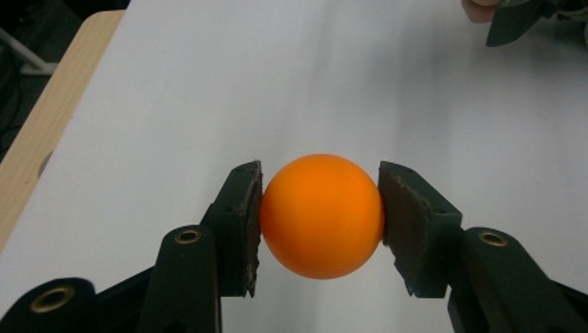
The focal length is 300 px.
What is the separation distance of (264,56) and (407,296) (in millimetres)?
259

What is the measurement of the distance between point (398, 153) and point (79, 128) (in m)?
0.333

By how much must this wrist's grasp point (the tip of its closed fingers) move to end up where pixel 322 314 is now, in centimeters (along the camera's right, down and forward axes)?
(1.0, 9.7, 9.8)

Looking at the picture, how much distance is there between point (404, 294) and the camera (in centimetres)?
20.6

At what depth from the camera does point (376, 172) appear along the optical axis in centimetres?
24.5

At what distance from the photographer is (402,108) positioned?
26.2 centimetres

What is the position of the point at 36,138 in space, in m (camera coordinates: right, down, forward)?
(-0.316, -0.035, 0.366)

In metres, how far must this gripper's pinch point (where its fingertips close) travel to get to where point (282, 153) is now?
0.157

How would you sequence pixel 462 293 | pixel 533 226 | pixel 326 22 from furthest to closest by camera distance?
pixel 326 22 > pixel 533 226 > pixel 462 293

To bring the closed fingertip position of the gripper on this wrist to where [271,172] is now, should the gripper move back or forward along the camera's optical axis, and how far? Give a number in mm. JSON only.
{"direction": "forward", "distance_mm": 150}

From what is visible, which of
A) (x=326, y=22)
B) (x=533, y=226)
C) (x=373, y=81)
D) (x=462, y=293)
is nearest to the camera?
(x=462, y=293)

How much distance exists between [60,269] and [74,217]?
1.88 inches

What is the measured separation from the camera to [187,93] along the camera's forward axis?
318 millimetres

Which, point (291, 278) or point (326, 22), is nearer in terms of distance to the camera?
point (291, 278)

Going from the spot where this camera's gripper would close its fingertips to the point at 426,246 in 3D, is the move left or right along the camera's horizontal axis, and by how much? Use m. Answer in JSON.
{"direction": "right", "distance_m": 0.019}

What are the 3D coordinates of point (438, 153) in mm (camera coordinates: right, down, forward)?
(116, -11, 241)

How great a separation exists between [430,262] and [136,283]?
0.206ft

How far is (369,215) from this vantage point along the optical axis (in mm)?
77

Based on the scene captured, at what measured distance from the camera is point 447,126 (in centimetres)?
24.8

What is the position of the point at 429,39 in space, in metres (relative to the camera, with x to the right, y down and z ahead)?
(0.129, -0.121, 0.286)

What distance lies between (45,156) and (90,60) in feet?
0.470

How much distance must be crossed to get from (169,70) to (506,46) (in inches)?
13.28

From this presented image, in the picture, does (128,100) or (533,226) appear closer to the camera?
(533,226)

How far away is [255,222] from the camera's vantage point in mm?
81

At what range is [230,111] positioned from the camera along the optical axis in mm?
298

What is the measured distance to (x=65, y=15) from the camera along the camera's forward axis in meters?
1.650

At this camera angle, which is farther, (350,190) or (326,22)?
(326,22)
